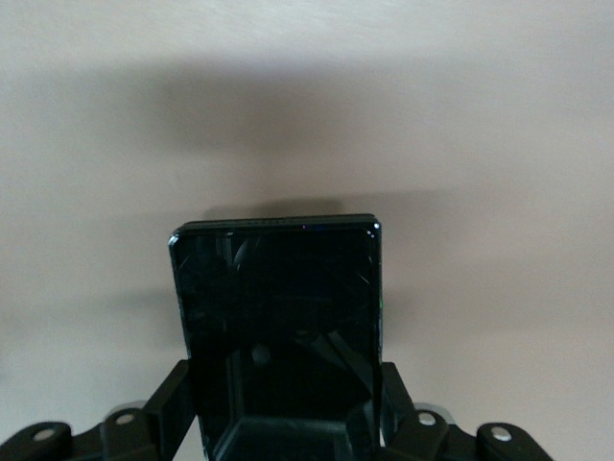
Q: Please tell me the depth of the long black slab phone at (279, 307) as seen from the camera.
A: About 5.0 inches.
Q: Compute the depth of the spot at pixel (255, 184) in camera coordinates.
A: I'd estimate 5.9 inches.
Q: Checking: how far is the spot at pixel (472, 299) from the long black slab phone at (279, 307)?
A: It's about 4.2 inches.
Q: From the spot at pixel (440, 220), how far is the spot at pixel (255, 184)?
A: It comes to 3.2 inches.
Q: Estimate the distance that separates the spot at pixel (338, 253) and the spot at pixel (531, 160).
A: Just about 3.8 inches.
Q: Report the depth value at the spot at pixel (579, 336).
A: Maybe 7.8 inches.
